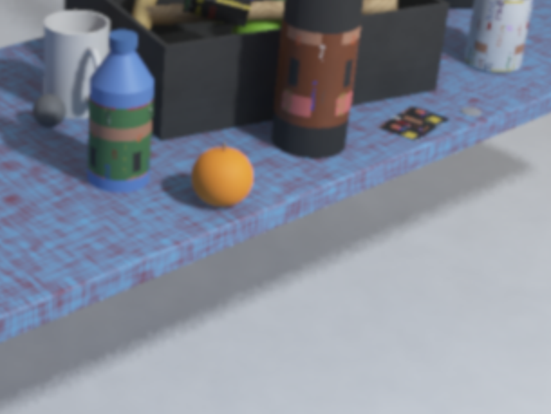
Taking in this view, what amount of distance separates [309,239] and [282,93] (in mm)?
1169

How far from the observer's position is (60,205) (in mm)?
1345

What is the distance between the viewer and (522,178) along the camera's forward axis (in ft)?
9.647

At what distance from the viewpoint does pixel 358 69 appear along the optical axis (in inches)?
63.13

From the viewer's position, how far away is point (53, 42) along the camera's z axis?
148.9 cm

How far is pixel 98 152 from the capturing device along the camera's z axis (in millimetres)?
1362

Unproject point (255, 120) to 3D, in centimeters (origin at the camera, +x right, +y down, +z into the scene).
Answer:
(-2.4, -10.6, 155.6)

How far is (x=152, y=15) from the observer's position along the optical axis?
164.7cm

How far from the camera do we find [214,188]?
4.392 feet

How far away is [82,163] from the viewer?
4.694 ft

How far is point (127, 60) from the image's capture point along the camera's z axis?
1.325 metres

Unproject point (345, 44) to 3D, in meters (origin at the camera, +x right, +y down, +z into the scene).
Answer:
(0.078, -0.181, 1.430)

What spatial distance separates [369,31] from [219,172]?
0.352m

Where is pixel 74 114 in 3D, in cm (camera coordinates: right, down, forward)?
(-24.2, -11.2, 152.7)
